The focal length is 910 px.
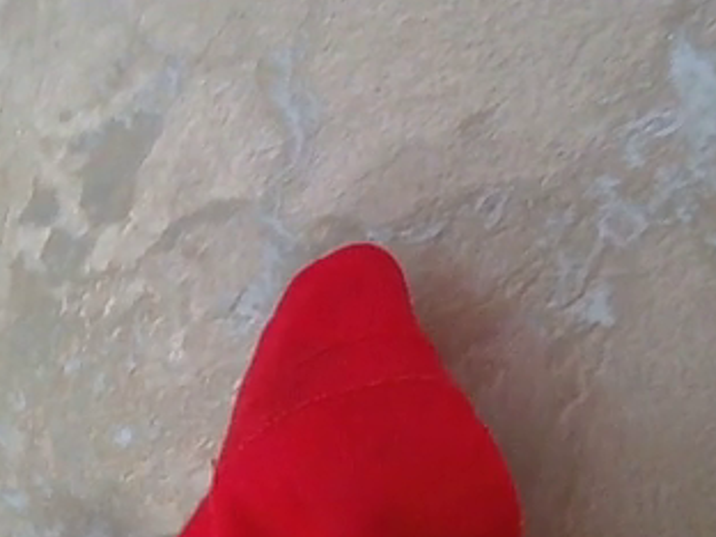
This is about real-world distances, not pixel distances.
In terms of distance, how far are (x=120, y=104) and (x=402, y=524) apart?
0.281 feet

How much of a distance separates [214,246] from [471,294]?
43 mm

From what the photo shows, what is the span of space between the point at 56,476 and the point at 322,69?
8.6 cm

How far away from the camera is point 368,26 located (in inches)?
4.86

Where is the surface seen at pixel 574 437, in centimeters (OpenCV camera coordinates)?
(2.6, 2.0, 10.9)

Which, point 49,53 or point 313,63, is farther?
point 49,53

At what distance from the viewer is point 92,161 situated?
15.2cm

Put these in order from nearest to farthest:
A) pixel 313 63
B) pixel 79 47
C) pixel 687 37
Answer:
pixel 687 37 < pixel 313 63 < pixel 79 47

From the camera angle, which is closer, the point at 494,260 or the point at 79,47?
the point at 494,260

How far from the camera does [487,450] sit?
0.336ft

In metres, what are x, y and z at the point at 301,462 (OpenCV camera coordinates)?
(-0.006, 0.022, 0.103)

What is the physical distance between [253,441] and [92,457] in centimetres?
5.5

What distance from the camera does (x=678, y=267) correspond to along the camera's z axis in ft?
0.335

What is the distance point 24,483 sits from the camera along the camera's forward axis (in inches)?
6.37

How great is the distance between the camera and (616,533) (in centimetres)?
10.6

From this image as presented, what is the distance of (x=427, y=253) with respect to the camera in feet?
0.390

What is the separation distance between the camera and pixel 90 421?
15.3 centimetres

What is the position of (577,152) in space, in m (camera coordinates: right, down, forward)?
(0.026, -0.014, 0.108)

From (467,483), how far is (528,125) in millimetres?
44

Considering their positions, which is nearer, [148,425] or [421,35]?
[421,35]

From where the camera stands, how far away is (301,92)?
129mm

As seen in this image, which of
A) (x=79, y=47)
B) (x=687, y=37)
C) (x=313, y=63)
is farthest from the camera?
(x=79, y=47)
